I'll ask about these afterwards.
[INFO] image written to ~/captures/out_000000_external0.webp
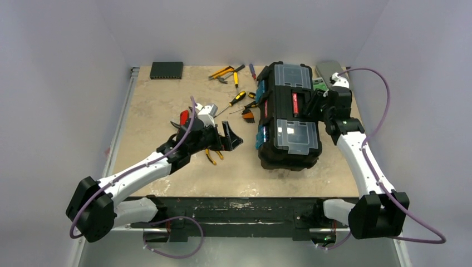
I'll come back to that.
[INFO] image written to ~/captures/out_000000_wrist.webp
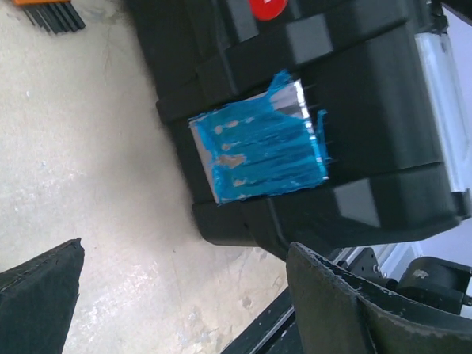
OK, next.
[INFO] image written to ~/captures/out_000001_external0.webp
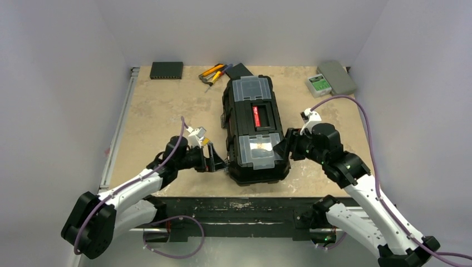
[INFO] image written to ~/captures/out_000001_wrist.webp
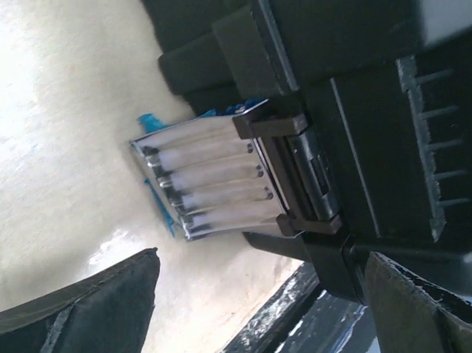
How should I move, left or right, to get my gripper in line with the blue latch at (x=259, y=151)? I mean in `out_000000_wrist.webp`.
Right.
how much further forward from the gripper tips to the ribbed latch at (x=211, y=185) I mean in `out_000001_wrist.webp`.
0.041 meters.
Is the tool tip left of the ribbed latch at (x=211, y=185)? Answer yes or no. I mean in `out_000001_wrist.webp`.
No.
